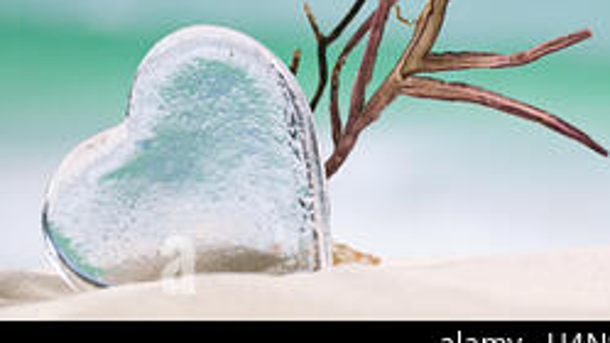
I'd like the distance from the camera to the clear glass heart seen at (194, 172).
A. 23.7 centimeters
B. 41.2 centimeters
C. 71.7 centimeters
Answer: B
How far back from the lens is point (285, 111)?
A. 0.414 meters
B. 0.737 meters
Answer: A
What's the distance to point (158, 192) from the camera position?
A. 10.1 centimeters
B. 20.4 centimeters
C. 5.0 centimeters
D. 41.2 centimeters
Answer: D
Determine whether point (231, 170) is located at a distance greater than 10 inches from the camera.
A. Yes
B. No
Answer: A
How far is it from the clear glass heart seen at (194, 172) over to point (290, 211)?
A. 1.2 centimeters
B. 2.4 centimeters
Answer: B
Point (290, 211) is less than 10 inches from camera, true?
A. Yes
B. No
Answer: B
